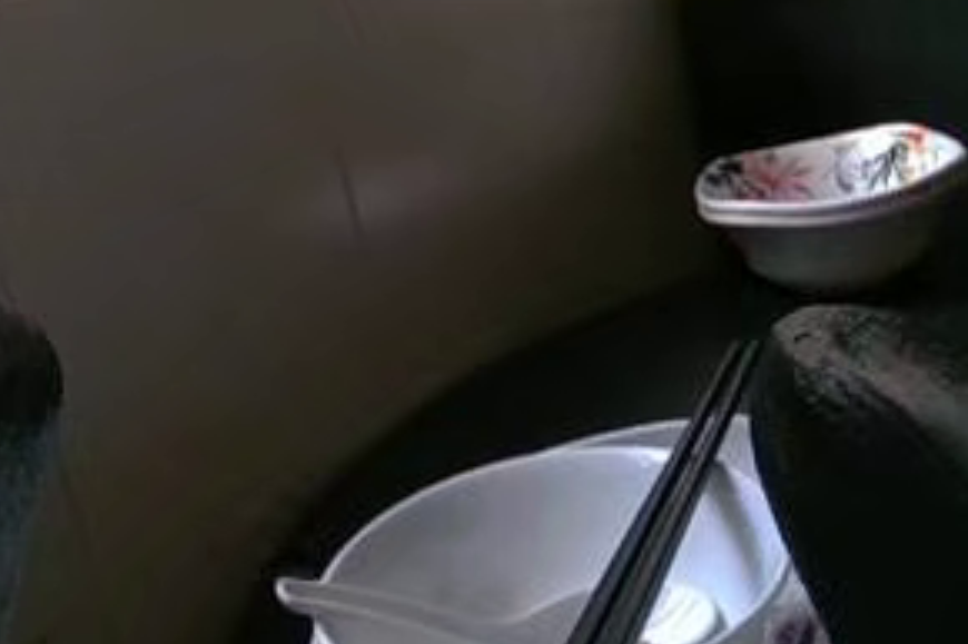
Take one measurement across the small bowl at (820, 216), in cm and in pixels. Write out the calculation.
True span ≈ 10.4 cm
Edges: (730, 236), (952, 189)
Apparent span = √((952 - 730)² + (236 - 189)²) = 227 px
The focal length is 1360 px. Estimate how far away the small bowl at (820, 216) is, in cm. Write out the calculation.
Distance = focal length · true span / apparent span = 1360 · 10.4 / 227 = 62.3 cm
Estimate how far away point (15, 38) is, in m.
0.481
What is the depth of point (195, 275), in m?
0.542
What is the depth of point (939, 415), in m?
0.078
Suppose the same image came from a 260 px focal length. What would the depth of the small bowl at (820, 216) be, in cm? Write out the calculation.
Distance = focal length · true span / apparent span = 260 · 10.4 / 227 = 11.9 cm
